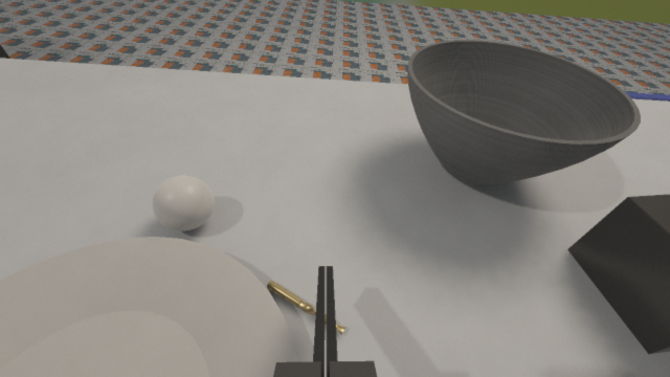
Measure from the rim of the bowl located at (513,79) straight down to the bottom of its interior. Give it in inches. ~3.7in.
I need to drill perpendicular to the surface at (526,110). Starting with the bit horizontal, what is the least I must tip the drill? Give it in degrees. ~32 deg.
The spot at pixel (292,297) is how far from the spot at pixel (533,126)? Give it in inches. ~11.4in.
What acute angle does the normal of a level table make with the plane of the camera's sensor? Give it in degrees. ~46 deg.
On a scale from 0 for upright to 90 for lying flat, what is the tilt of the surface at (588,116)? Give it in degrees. ~24 deg.
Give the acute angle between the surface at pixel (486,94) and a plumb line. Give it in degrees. ~32 deg.
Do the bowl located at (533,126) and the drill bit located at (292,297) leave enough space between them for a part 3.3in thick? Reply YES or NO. YES.
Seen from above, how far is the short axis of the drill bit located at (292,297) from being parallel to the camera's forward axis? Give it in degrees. ~30 deg.
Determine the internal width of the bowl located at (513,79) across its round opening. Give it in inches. ~6.7in.
